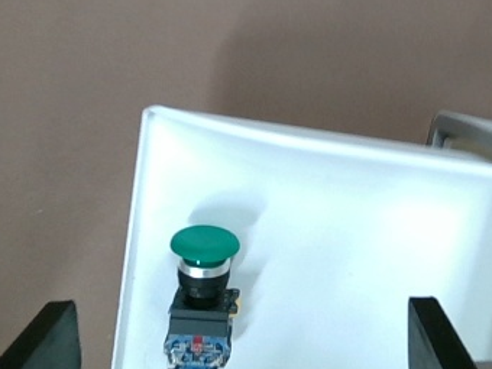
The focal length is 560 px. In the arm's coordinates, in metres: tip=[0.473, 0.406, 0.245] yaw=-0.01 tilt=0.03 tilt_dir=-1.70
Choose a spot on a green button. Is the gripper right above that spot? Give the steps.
Green button: at (204, 246)
Where the gripper would land: (258, 172)
Error right in the image ≈ -0.029 m
Error up in the image ≈ -0.035 m
Image right, in the arm's axes = (cos(yaw), sin(yaw)) = (cos(-0.01), sin(-0.01)) = (1.000, -0.010)
Image up, in the arm's axes = (-sin(yaw), cos(yaw)) = (0.010, 1.000)
Move = error right × image right + error up × image up = -0.029 × (1.000, -0.010) + (-0.035) × (0.010, 1.000) = (-0.029, -0.035) m
Goal = tip + move = (0.473, 0.406) + (-0.029, -0.035) = (0.444, 0.371) m
Length of the move = √((-0.029)² + (-0.035)²) = 0.045 m
Lined up (within 0.02 m)? 0.045 ≥ 0.02, so no
